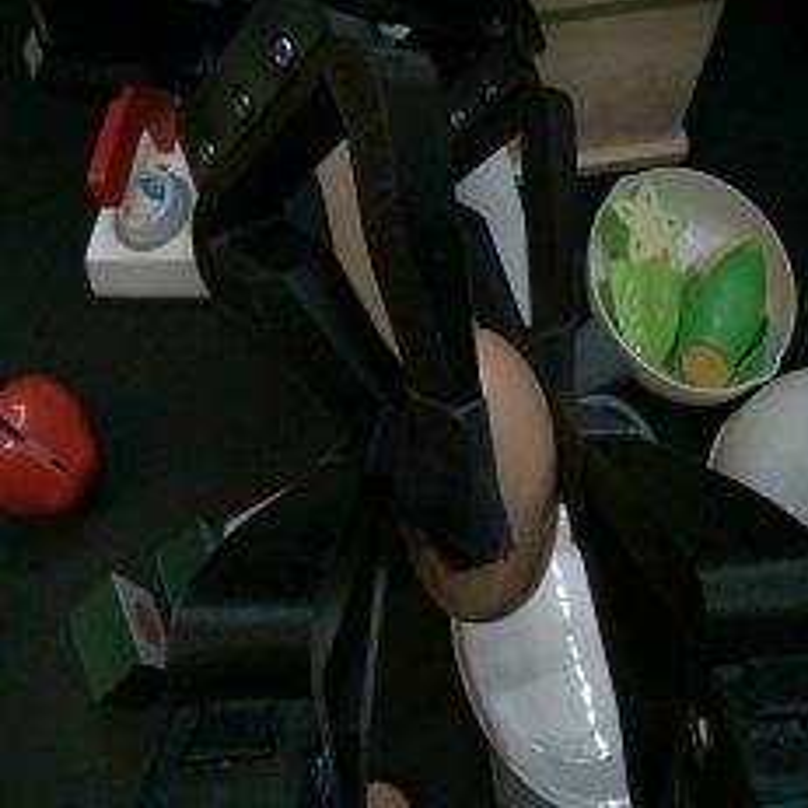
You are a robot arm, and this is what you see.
[INFO] the small white round bowl at (x=715, y=211) span across: 11.1 cm.
[INFO] distance camera to the small white round bowl at (x=715, y=211): 32.8 cm.
